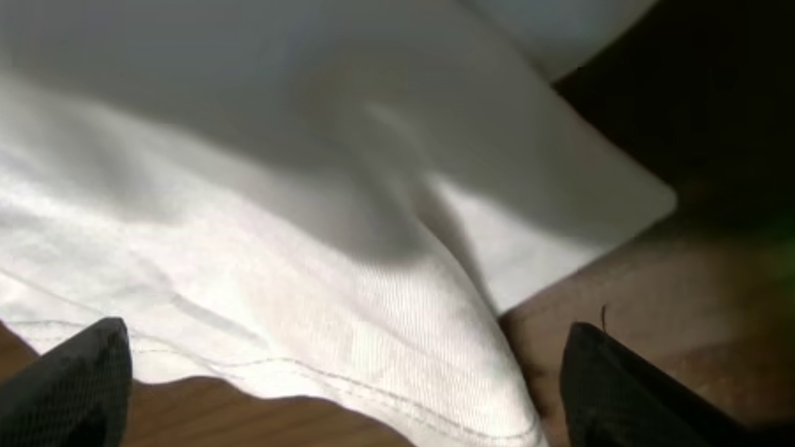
[request] up or down, end-effector frame, gripper line to the shirt at (318, 196), how far
Say it as you would aloud.
[reply] One inch up.
